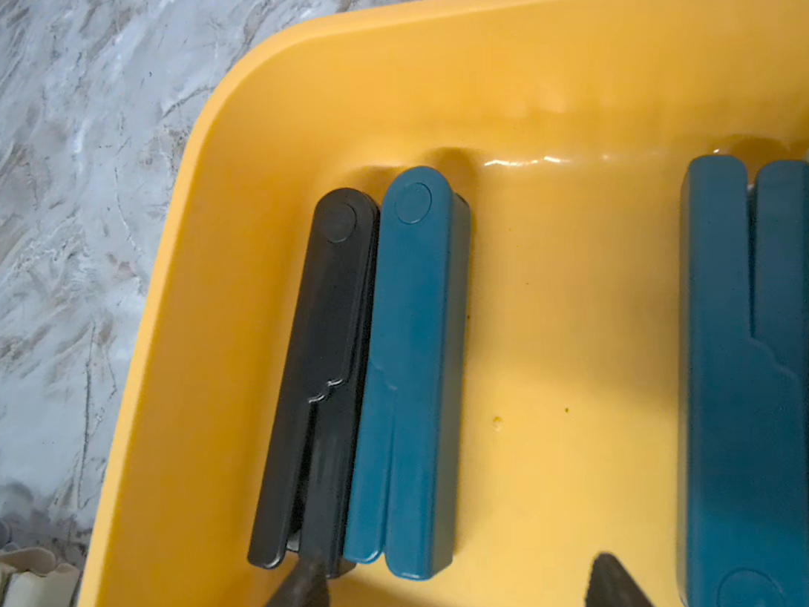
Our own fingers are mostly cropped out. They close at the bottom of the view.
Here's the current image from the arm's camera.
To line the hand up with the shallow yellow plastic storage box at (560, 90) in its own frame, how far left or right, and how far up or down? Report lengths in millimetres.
35 millimeters right, 70 millimeters up
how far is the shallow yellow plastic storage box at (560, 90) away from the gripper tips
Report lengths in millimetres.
152 millimeters
